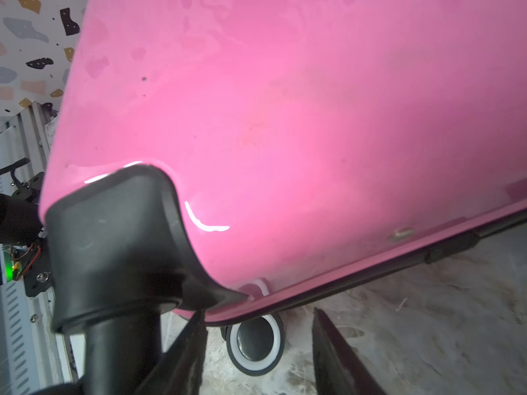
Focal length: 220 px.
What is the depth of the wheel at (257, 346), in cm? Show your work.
Actual size ≈ 6.1 cm
Edges: (228, 355), (284, 339)
Apparent size = √((284 - 228)² + (355 - 339)²) = 58 px
Depth = focal length × actual size / apparent size = 220 × 6.1 / 58 = 23.1 cm
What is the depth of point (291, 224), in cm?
8.1
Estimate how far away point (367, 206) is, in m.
0.083
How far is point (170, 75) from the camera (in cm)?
9.5
